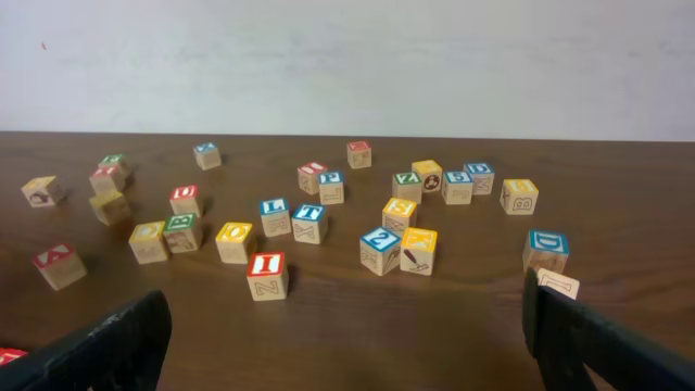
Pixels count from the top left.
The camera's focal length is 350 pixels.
Q: Is the J-marked block at 519,190 inside the sphere of radius 0.88 meters centered on the gripper fingertips? True or false?
A: true
Q: From the J-marked block at 519,190, which vertical direction in the image leads to the wooden cube at 59,264? Say up or down.
A: down
Q: To place the wooden cube at 59,264 at the J-marked block at 519,190, which direction across the image would it travel, left or right?
A: right
